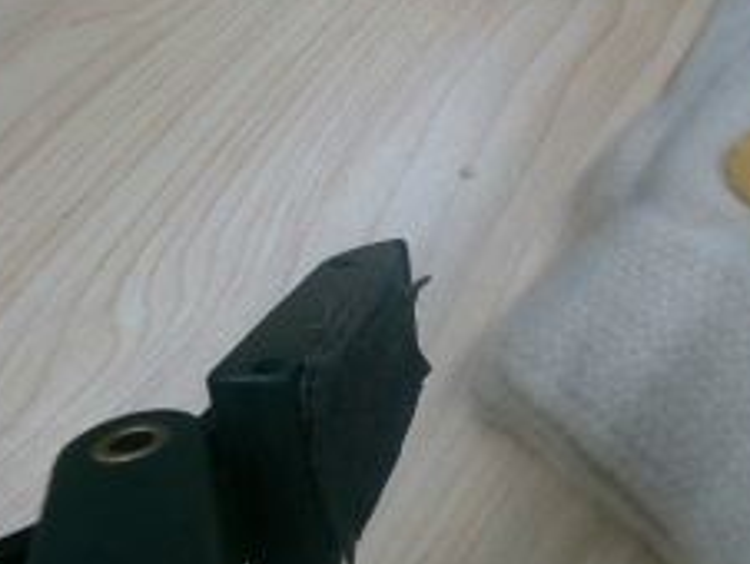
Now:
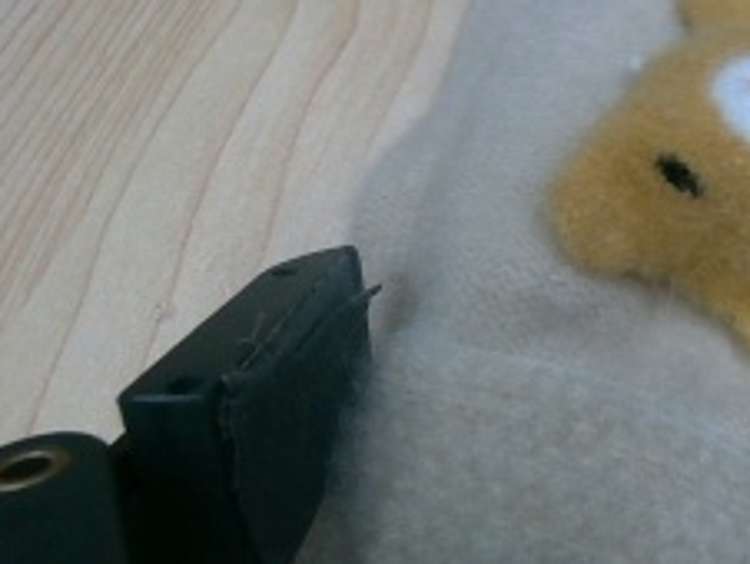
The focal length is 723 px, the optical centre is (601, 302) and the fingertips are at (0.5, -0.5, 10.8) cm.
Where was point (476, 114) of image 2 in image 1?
[699, 106]
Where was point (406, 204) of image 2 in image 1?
[650, 145]
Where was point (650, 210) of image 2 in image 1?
out of view
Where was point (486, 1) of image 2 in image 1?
[713, 40]
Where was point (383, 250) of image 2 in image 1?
[630, 168]
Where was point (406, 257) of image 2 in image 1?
[643, 173]
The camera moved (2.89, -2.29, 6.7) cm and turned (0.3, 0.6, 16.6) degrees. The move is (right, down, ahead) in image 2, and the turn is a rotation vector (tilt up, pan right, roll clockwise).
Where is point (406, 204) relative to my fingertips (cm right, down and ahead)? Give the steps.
Same point in image 1: (650, 145)
Lens distortion: small
Without the rotation = (650, 145) rotated by (-0.3, -0.6, -16.6) degrees = (596, 143)
Shift in x = 596 - 406 = 190 px
Pixels from centre = 596 - 601 = -5 px
Depth = (focal length * move right - pixels from centre * move ahead) / shift = (723 * 2.89 - (-5) * 6.7) / 190 = (2089.47 - (-33.5)) / 190 = 2122.97 / 190 = 11.2 cm
Right of the camera = (x - centre x) * depth / focal length = (406 - 601) * 11.2 / 723 = -3.0 cm
Down from the camera = (y - centre y) * depth / focal length = (204 - 302) * 11.2 / 723 = -1.5 cm
Offset = (right, down, depth) - fingertips = (-3.0, -1.5, 11.2) - (0.5, -0.5, 10.8) = (-3.5, -1.0, 0.4) cm
If I closed now, would that point be between the fingertips? maybe
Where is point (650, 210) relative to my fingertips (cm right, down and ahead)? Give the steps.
Same point in image 1: out of view, so can't triangulate
Estimated depth ≈ 8.8 cm
Right of the camera = (x - centre x) * depth / focal length = (650 - 601) * 8.8 / 723 = 0.6 cm
Down from the camera = (y - centre y) * depth / focal length = (210 - 302) * 8.8 / 723 = -1.1 cm
Offset = (right, down, depth) - fingertips = (0.6, -1.1, 8.8) - (0.5, -0.5, 10.8) = (0.1, -0.6, -2.0) cm
If I closed now, would that point be between the fingertips? maybe
